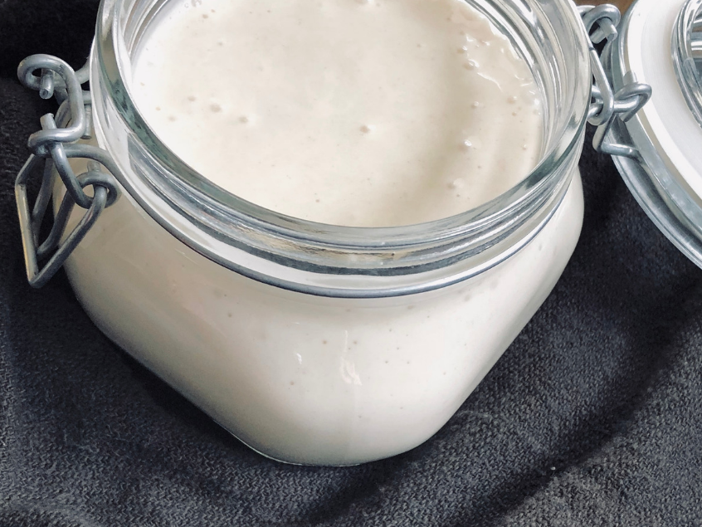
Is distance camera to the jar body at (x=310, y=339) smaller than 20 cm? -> no
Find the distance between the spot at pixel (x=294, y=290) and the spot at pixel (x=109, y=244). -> 5.0 cm
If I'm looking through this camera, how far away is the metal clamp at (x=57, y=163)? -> 24.7 cm
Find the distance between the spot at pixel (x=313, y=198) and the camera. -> 25.7 cm
